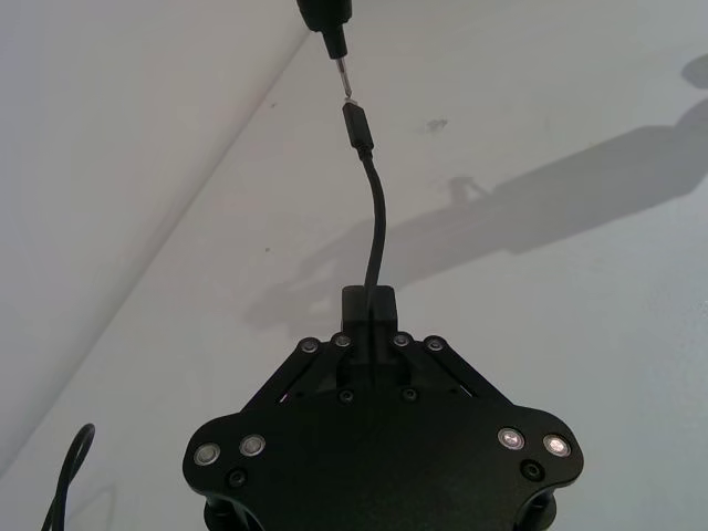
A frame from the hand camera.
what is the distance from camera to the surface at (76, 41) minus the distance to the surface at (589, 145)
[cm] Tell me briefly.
Around 14.7 centimetres deeper.

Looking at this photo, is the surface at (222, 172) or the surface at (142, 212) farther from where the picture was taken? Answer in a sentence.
The surface at (222, 172) lies farther out.

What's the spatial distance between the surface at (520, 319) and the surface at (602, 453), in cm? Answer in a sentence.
I'd say 9.4 centimetres.

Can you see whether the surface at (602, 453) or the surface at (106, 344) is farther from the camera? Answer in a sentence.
The surface at (106, 344) lies farther out.

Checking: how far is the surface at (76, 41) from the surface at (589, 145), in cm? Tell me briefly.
Best guess: 56.7 centimetres.

